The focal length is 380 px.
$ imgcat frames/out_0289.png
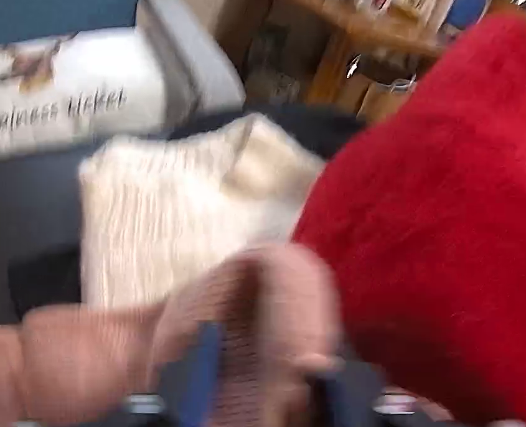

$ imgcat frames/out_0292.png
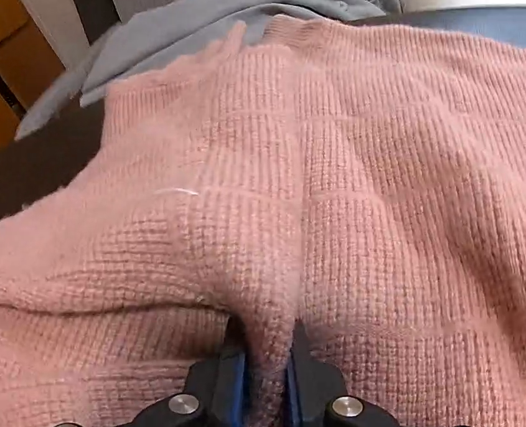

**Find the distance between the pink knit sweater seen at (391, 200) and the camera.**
Approximately 164 mm.

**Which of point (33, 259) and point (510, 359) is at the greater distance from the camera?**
Point (33, 259).

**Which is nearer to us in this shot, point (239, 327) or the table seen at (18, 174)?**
Point (239, 327).

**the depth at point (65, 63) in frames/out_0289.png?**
Approximately 553 mm.

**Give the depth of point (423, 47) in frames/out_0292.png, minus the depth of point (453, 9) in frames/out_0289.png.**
-976 mm.

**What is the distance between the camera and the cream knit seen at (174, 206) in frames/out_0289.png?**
Approximately 245 mm.

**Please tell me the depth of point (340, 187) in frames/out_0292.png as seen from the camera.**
Approximately 177 mm.

